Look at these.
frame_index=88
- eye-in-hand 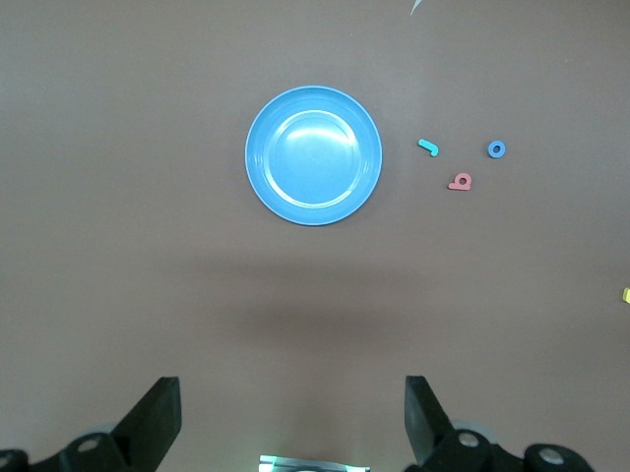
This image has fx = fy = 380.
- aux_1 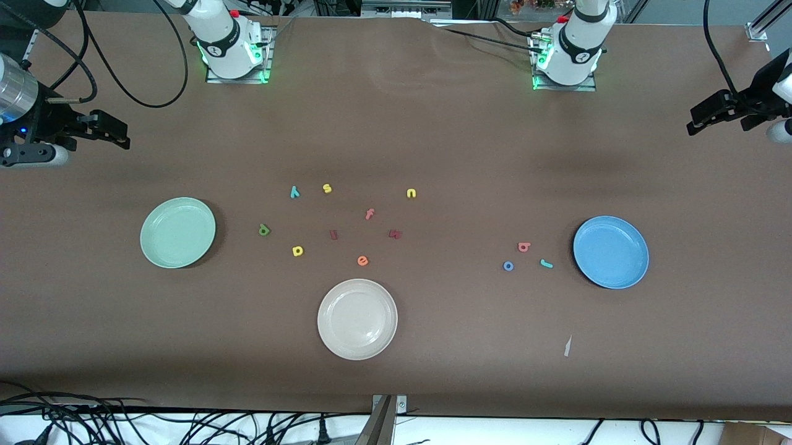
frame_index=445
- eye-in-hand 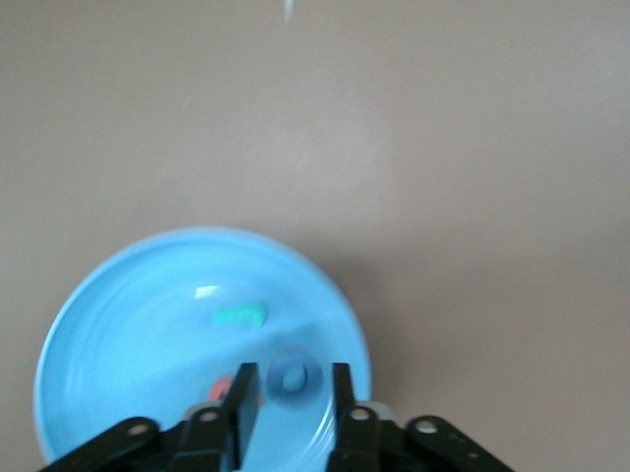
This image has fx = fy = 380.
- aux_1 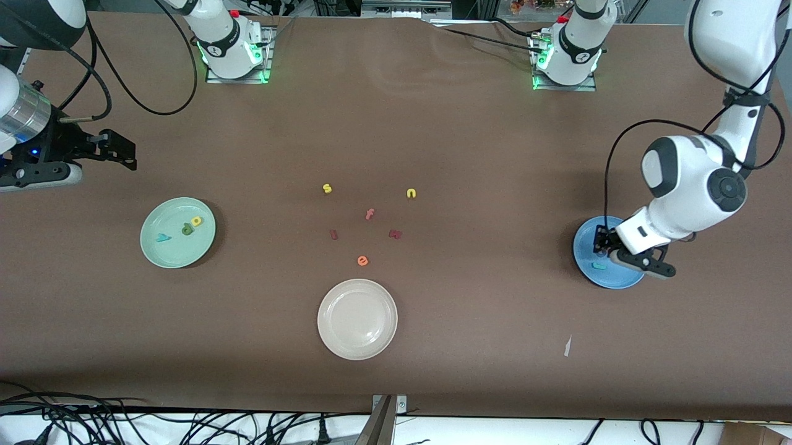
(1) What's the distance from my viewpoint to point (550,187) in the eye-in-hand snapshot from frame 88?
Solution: About 57.7 centimetres.
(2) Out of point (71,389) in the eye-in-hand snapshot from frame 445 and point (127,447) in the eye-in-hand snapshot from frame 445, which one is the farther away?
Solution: Point (71,389) in the eye-in-hand snapshot from frame 445.
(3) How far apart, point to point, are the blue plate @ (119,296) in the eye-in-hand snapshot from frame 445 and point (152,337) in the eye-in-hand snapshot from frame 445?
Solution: About 3.3 centimetres.
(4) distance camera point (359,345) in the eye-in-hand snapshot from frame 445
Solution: About 24.0 centimetres.
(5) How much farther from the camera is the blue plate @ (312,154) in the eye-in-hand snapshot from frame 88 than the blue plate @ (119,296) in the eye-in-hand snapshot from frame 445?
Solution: 33.1 centimetres.
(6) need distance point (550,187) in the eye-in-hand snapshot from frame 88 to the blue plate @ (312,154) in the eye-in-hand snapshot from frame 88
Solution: About 36.6 centimetres.
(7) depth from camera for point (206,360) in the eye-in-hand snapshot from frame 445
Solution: About 24.6 centimetres.
